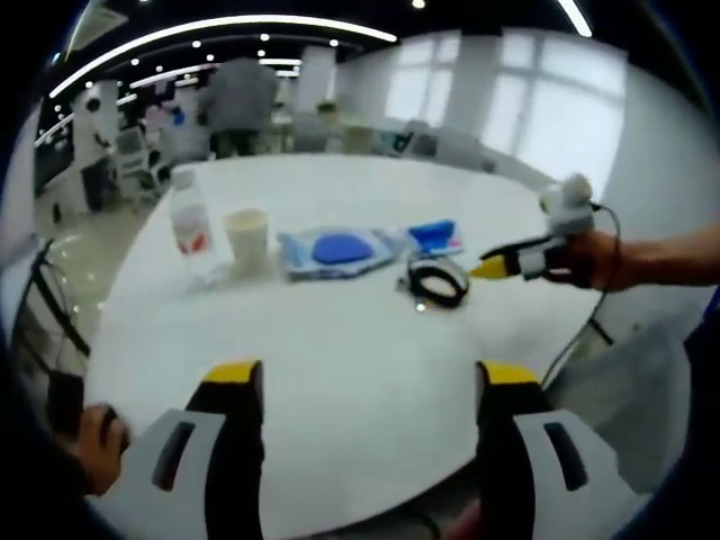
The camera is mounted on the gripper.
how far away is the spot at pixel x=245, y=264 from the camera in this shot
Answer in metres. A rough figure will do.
0.3 meters
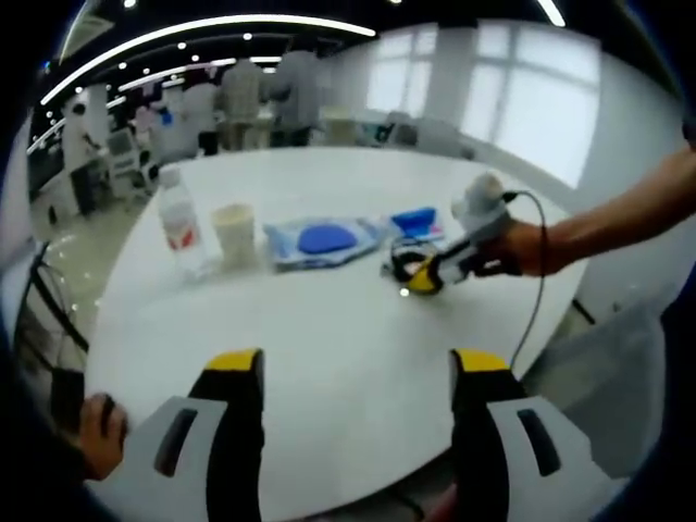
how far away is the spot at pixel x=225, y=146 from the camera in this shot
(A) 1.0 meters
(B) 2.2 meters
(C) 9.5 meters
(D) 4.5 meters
(B) 2.2 meters
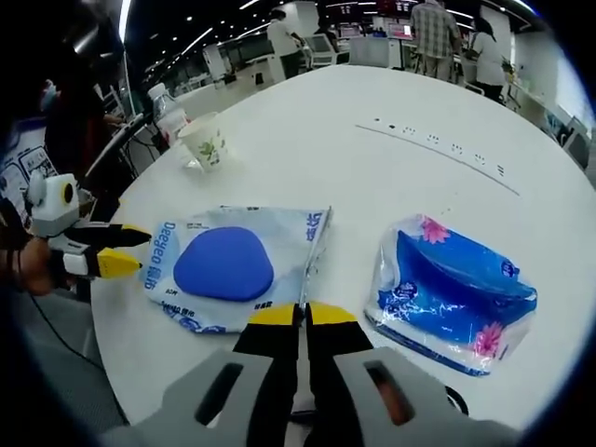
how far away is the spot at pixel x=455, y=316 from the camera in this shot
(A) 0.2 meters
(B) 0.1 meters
(B) 0.1 meters
